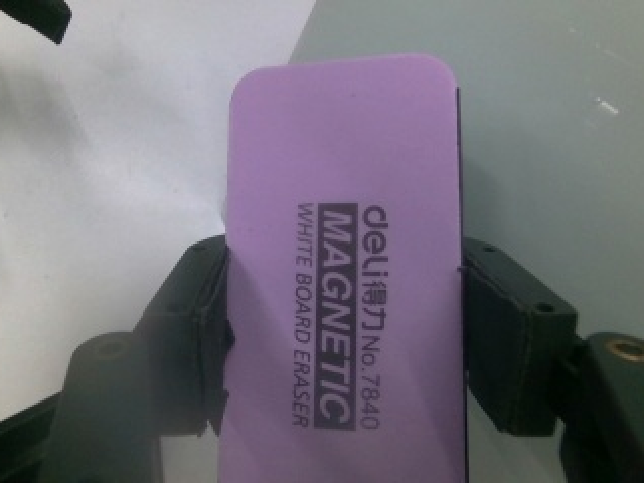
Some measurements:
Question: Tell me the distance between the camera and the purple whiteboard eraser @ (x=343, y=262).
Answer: Looks like 0.080 m.

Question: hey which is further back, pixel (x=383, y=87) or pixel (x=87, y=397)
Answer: Pixel (x=383, y=87), by depth.

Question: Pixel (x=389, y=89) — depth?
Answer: It's 0.084 m away.

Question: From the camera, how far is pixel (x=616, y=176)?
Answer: Approximately 0.097 m.

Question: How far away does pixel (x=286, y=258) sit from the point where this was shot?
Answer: Approximately 0.081 m.

